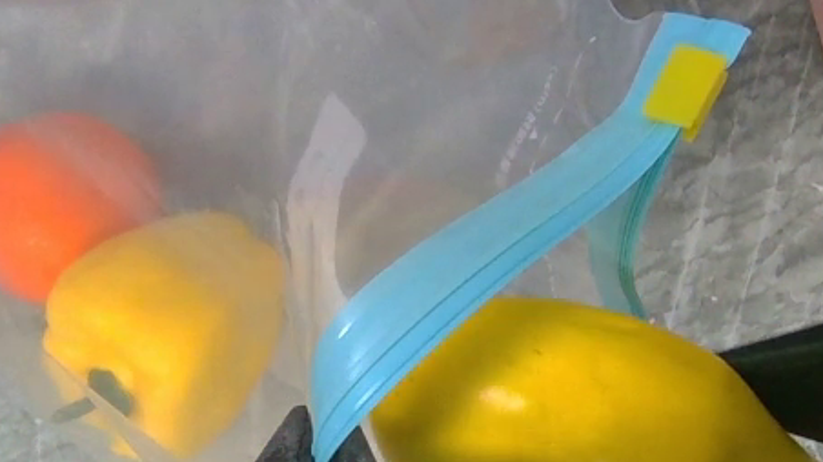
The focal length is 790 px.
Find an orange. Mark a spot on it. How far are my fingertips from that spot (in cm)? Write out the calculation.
Where the fingertips would meet: pixel (328, 424), depth ≈ 14.9 cm
Orange: pixel (59, 177), depth ≈ 27.8 cm
Forward = object depth − fingertip depth = 27.8 − 14.9 = 12.9 cm
Right of the fingertips ≈ -10.1 cm
Down from the fingertips ≈ -7.3 cm
Distance = √(forward² + right² + down²) = √(12.9² + (-10.1)² + (-7.3)²) = 17.9 cm
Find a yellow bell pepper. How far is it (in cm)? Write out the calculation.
Pixel: (166, 301)
Edge pixels: (53, 287), (269, 357)
Size in pixels = √((269 − 53)² + (357 − 287)²) = 227 px
True size ≈ 8.0 cm
Distance = focal length × true size / size in pixels = 790 × 8.0 / 227 = 27.8 cm
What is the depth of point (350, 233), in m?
0.341
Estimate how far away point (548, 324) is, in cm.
14.2
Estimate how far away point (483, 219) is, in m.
0.123
